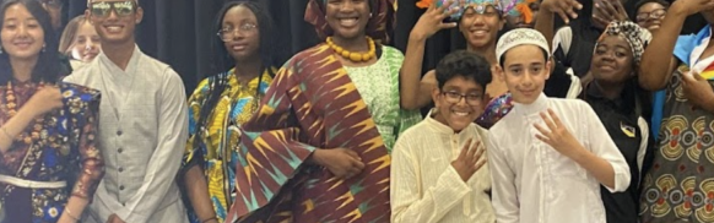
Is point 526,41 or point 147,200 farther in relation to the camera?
point 147,200

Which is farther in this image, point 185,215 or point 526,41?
point 185,215

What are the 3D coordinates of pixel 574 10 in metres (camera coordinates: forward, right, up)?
(2.72, 0.66, 0.31)

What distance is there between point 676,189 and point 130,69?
1.67 meters

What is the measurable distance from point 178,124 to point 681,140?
1506mm

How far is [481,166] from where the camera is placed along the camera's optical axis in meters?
2.34

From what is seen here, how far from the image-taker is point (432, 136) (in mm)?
2381

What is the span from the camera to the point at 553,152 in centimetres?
234

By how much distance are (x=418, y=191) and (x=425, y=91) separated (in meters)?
0.32

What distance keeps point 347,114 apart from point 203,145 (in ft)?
2.19

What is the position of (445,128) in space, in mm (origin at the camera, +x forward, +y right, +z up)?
(2387, 236, -44)

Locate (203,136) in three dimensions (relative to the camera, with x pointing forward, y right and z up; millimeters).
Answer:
(2950, -490, -81)

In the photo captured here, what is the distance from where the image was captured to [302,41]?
3846 millimetres

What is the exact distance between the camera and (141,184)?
9.34 feet

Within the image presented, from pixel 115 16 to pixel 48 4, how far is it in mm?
390

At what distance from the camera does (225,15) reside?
9.84 ft

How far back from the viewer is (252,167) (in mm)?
2577

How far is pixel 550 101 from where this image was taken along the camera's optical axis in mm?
2373

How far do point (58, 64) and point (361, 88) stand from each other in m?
0.98

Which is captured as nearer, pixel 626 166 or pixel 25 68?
pixel 626 166

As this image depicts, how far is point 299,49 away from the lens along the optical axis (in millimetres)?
3855
